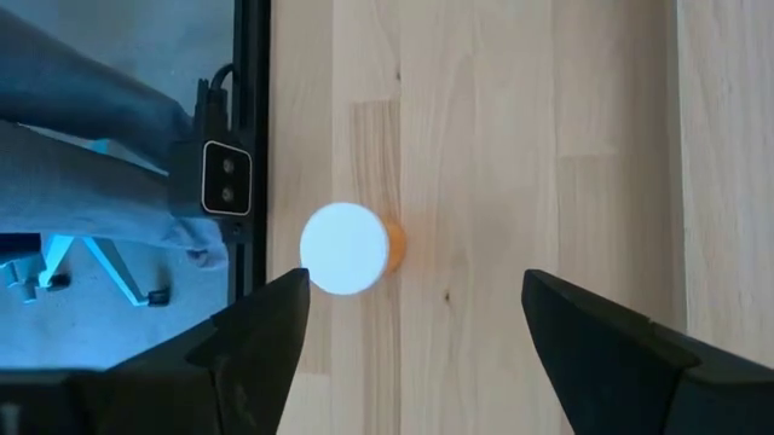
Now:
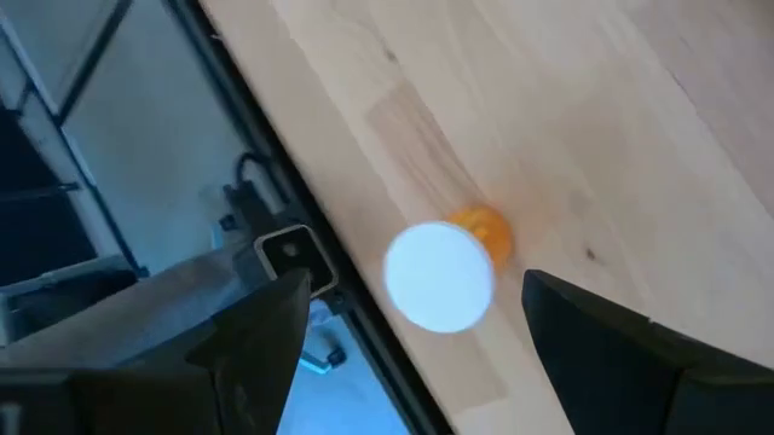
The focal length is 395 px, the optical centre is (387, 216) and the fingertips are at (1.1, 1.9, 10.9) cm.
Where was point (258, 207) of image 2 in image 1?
[220, 115]
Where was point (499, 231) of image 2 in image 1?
[398, 247]
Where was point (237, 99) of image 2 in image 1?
[255, 20]
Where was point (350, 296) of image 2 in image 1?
[248, 231]
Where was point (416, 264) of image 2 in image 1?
[336, 230]
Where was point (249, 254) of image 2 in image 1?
[190, 148]
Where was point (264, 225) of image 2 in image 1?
[216, 132]
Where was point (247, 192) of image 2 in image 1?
[218, 98]
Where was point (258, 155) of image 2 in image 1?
[240, 75]
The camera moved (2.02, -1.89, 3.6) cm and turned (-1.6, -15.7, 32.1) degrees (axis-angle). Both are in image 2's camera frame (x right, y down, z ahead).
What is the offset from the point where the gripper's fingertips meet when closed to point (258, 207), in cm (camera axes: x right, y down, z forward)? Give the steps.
Match in image 1: (220, 115)
Lens distortion: small
With the camera's turn undone = (220, 115) rotated by (1.6, 15.7, -32.1) degrees = (304, 181)
Shift in x = 304 - 258 = 46 px
Pixels from centre = 304 - 387 = -83 px
Depth = (focal length × move right - pixels from centre × move ahead) / shift = (395 × 2.02 - (-83) × 3.6) / 46 = (797.9 - (-298.8)) / 46 = 1096.7 / 46 = 23.8 cm
Right of the camera = (x - centre x) × depth / focal length = (258 - 387) × 23.8 / 395 = -7.8 cm
Down from the camera = (y - centre y) × depth / focal length = (207 - 216) × 23.8 / 395 = -0.5 cm
From the fingertips = (right, down, depth) - fingertips = (-7.8, -0.5, 23.8) - (1.1, 1.9, 10.9) = (-8.9, -2.4, 12.9) cm
Between the fingers? no
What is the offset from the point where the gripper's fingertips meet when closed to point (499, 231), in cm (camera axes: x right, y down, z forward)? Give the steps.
Match in image 1: (398, 247)
Lens distortion: small
With the camera's turn undone = (398, 247) rotated by (1.6, 15.7, -32.1) degrees = (517, 196)
Shift in y = 196 - 231 = -35 px
Pixels from centre = 196 - 216 = -20 px
Depth = (focal length × move down - pixels from centre × move ahead) / shift = (395 × (-1.89) - (-20) × 3.6) / (-35) = (-746.55 - (-72)) / (-35) = -674.55 / (-35) = 19.3 cm
Right of the camera = (x - centre x) × depth / focal length = (499 - 387) × 19.3 / 395 = 5.5 cm
Down from the camera = (y - centre y) × depth / focal length = (231 - 216) × 19.3 / 395 = 0.7 cm
From the fingertips = (right, down, depth) - fingertips = (5.5, 0.7, 19.3) - (1.1, 1.9, 10.9) = (4.4, -1.2, 8.4) cm
Between the fingers? no
